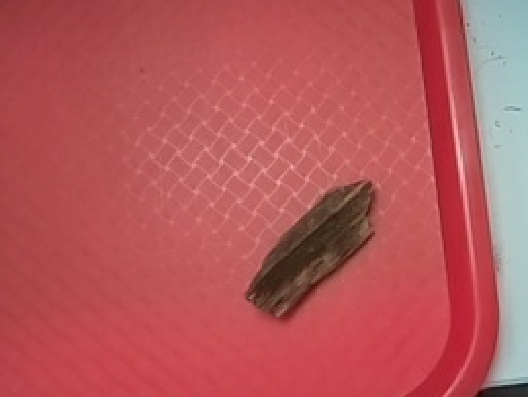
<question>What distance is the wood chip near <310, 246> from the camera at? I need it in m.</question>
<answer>0.290 meters or so.</answer>
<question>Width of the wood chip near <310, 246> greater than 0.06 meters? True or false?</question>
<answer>False.</answer>
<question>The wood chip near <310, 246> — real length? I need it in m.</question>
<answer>I'd guess 0.072 meters.</answer>
